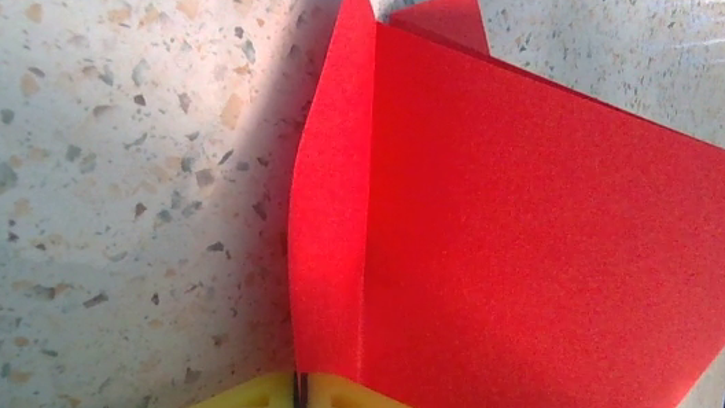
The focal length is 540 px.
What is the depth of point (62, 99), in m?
0.068
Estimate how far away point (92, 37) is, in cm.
7.0
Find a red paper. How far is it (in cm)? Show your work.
Position in the image: (543, 302)
Opposite edges: (305, 132), (700, 370)
Size in pixels = √((700 - 305)² + (370 - 132)²) = 461 px
Physical size ≈ 7.9 cm
Depth = focal length × physical size / size in pixels = 540 × 7.9 / 461 = 9.3 cm
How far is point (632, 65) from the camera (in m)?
0.198
